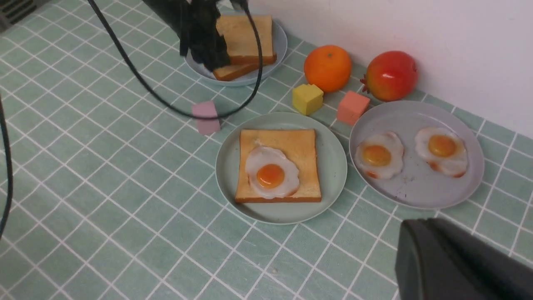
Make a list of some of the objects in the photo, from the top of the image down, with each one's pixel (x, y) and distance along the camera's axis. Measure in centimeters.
1. bread slice: [237, 31]; 67.4 cm
2. gray plate: [280, 41]; 68.6 cm
3. orange fruit: [328, 67]; 59.5 cm
4. yellow block: [307, 98]; 58.3 cm
5. orange block: [353, 105]; 57.3 cm
6. pink block: [207, 108]; 57.4 cm
7. bread slice: [299, 146]; 55.2 cm
8. fried egg: [445, 153]; 55.1 cm
9. fried egg: [379, 156]; 54.9 cm
10. gray plate: [332, 161]; 55.0 cm
11. fried egg: [270, 174]; 51.7 cm
12. gray plate: [417, 186]; 52.9 cm

